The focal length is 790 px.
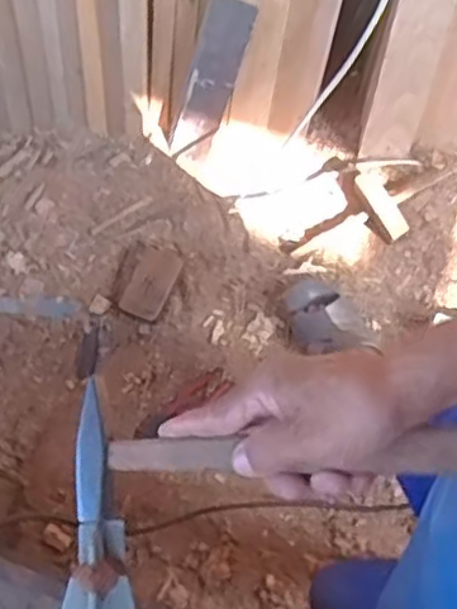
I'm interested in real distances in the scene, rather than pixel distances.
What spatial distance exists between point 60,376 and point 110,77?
1.755ft

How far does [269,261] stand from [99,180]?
0.356 meters

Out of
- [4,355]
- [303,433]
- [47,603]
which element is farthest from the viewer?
[4,355]

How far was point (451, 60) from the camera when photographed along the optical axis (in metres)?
1.299

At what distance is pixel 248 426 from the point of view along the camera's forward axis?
0.497 meters

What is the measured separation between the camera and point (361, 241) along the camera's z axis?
1.422m

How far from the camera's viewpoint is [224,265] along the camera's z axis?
4.727 feet

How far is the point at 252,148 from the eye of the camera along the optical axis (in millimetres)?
1456

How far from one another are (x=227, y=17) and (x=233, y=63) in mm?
99

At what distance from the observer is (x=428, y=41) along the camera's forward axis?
1.270m

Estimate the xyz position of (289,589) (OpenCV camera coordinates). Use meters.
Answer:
(0.096, 0.444, 1.285)

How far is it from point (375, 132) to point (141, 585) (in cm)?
86.4

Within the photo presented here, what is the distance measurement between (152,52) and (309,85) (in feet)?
0.932

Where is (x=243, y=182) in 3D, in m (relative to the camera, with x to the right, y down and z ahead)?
(0.029, -0.233, 1.478)

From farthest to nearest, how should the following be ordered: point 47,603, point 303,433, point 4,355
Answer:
1. point 4,355
2. point 47,603
3. point 303,433

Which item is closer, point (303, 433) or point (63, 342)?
point (303, 433)

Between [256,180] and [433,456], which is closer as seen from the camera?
[433,456]

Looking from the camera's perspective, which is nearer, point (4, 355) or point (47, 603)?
point (47, 603)

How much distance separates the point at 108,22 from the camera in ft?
4.243

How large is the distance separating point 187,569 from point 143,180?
2.249 ft

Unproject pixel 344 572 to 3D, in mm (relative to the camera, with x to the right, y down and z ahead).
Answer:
(119, 271, 829)

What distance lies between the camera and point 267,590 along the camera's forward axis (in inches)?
50.50

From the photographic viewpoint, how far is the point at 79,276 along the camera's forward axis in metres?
1.418
